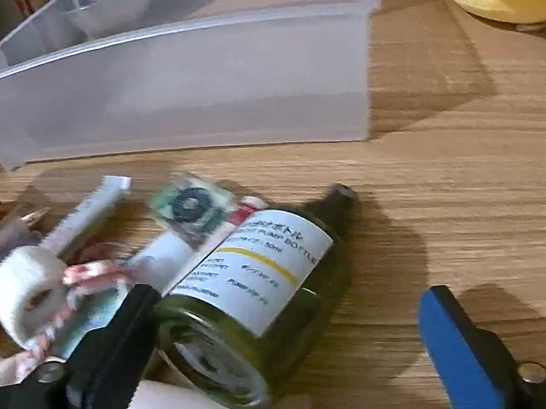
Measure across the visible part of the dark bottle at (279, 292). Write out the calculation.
Physical span ≈ 4.0 cm
Edges: (214, 250), (325, 322)
Span in the image = √((325 − 214)² + (322 − 250)²) = 132 px
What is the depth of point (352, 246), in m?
0.16
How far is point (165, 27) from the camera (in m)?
0.16
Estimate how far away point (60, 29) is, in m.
0.28
